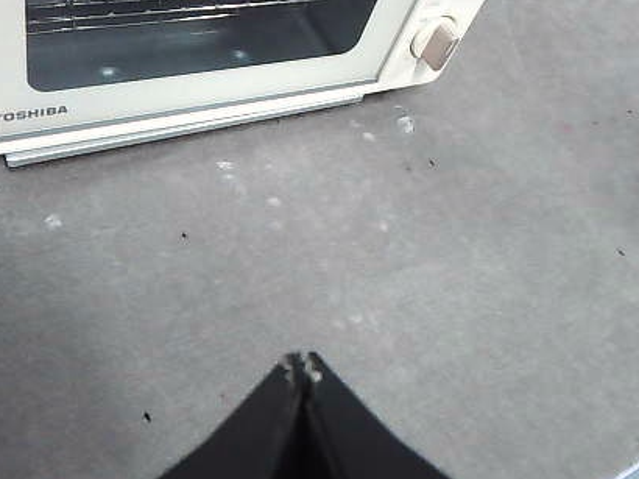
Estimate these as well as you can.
front-most of the spot at 636,195, the spot at 16,376 - the spot at 16,376
nearer the camera, the spot at 365,31 or the spot at 153,56 - the spot at 153,56
the spot at 365,31 distance from the spot at 497,81 - 211 mm
depth of the spot at 10,42 - 358 mm
viewer distance to the spot at 268,106 - 507 mm
viewer distance to the spot at 497,81 - 657 mm
